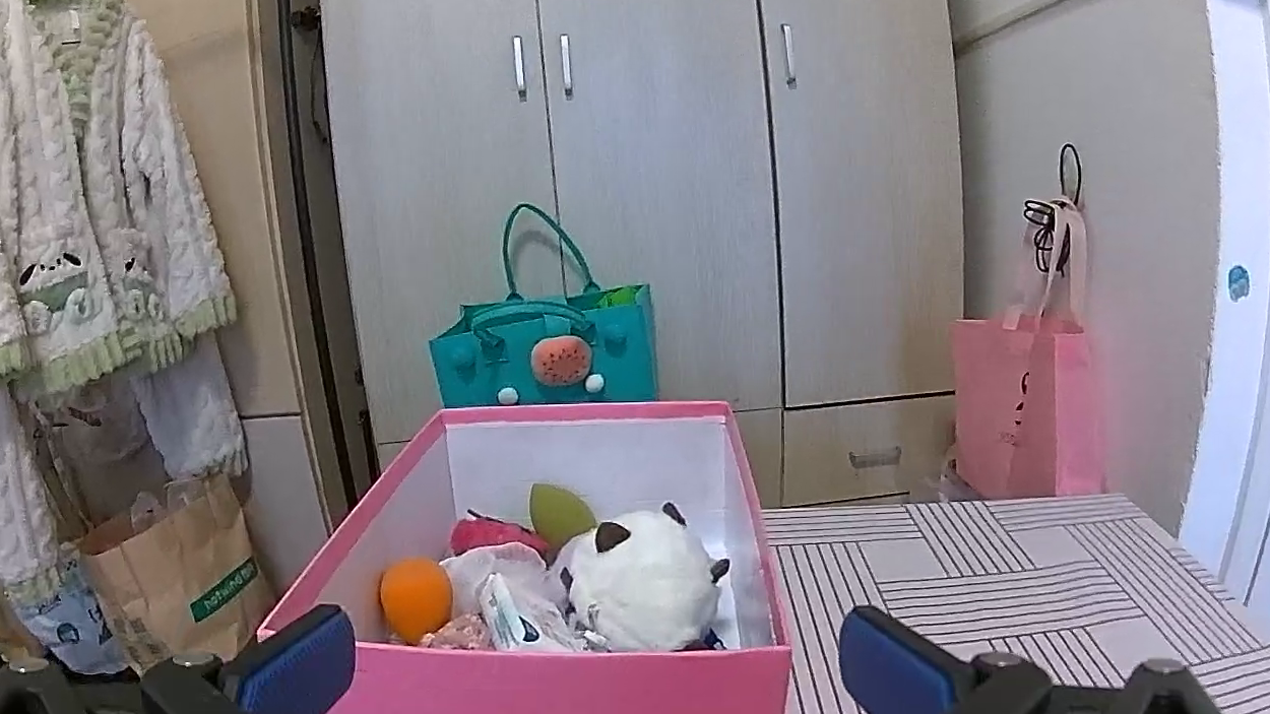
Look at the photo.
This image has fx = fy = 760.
how far apart the teal felt bag near x=545, y=363 and the white cardigan near x=72, y=215
Tell me briefly.

Somewhere around 74.9cm.

Is the teal felt bag near x=545, y=363 nearer the camera than the white panda plush near x=641, y=586, or is it the reverse? Tell me briefly.

Closer: the white panda plush

What's the grasp width for the orange ball near x=415, y=596? Tell me briefly.

The orange ball near x=415, y=596: about 4.1cm.

Estimate the real-world distance between the paper bag near x=174, y=571 and the white packet near x=514, y=617. Tell me briefly.

Looks like 102.4cm.

